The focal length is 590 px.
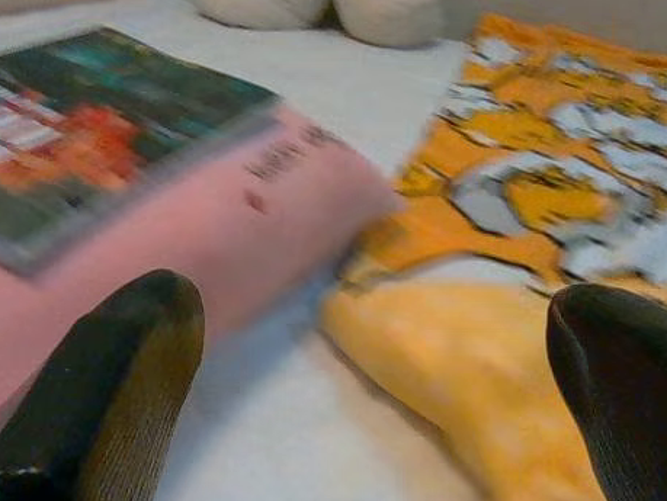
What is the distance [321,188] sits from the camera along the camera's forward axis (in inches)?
13.91

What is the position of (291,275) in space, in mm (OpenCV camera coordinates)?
(-24, 14, 336)

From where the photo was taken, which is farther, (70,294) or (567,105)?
(567,105)

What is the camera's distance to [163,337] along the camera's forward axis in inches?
3.22

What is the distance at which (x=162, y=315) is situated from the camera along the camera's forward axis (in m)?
0.08

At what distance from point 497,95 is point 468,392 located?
0.64 m

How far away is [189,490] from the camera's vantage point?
10.40 inches

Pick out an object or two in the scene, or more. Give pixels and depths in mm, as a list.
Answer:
- pillow (86, 291): 224 mm

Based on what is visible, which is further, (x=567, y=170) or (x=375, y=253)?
(x=567, y=170)

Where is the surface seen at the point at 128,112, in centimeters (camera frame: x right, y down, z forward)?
(-10.6, -7.1, 30.8)

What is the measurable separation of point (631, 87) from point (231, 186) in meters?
0.82

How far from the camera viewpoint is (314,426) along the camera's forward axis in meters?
0.30

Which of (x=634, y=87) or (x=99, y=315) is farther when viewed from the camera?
(x=634, y=87)

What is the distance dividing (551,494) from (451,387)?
0.07 meters

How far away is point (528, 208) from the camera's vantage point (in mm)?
511

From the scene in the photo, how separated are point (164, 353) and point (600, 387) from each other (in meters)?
0.06

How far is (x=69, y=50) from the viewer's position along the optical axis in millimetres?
350

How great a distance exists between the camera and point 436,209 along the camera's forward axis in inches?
19.57
